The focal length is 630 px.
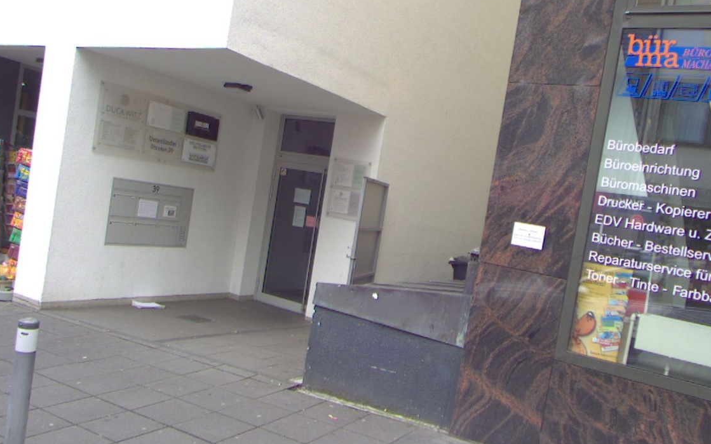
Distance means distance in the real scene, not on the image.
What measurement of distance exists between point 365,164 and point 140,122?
295 centimetres

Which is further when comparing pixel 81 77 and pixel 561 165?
pixel 81 77

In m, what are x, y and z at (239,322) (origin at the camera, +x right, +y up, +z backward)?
(-1.48, -1.24, -7.97)

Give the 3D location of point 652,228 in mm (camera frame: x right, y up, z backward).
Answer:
(1828, -38, -3832)

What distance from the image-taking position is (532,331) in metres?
4.08

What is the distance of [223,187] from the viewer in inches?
368

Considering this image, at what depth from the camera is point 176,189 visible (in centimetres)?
859

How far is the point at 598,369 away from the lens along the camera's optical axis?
3874mm

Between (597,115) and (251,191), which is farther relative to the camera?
(251,191)

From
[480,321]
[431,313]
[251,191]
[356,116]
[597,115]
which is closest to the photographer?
[597,115]

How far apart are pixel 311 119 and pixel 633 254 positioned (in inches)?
247

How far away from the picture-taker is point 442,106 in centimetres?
984

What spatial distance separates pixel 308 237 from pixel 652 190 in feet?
26.1

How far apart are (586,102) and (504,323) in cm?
150

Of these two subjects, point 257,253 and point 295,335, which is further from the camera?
point 257,253

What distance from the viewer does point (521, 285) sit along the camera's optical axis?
164 inches

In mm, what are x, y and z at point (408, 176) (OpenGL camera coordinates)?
(790, 647, -9237)

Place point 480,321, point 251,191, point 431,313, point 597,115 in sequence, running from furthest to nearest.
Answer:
point 251,191, point 431,313, point 480,321, point 597,115

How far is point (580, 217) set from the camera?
398cm

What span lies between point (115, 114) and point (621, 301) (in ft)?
20.1

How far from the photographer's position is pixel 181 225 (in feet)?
28.6

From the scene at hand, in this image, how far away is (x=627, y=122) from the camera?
4.20m

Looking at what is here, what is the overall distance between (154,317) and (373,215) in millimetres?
2984
